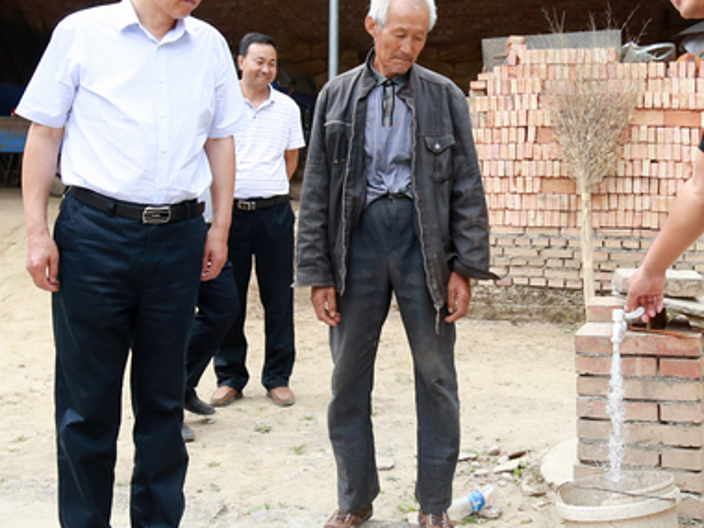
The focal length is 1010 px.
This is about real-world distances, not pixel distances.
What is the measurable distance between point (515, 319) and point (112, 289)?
593 cm

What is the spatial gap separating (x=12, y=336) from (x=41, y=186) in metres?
4.98

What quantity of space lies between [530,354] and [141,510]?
4625 mm

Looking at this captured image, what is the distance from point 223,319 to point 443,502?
2080 mm

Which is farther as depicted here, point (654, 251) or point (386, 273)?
point (386, 273)

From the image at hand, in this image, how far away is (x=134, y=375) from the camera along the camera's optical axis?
10.5 feet

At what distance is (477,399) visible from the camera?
6072 millimetres

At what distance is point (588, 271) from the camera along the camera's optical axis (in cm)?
810

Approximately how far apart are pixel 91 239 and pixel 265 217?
2782 millimetres

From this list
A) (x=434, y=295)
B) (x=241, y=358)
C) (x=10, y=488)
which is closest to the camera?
(x=434, y=295)

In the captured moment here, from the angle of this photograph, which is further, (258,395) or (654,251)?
(258,395)

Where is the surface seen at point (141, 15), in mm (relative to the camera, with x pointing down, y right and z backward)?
(-784, -665, -3125)

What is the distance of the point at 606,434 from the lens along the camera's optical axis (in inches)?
142

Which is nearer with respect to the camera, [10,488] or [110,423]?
[110,423]

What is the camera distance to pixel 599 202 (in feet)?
27.5

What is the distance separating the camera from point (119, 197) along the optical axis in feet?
9.84

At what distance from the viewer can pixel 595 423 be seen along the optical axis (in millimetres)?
3602

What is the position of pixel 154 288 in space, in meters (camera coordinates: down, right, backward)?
(0.07, -0.61, -3.08)

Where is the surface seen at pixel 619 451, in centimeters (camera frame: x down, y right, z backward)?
(62, 88, -345)

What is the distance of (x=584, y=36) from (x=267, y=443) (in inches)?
230

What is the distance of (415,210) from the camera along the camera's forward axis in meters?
3.56

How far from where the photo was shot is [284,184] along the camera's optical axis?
5884 mm

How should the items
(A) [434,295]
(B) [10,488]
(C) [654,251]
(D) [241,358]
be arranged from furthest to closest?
(D) [241,358]
(B) [10,488]
(A) [434,295]
(C) [654,251]
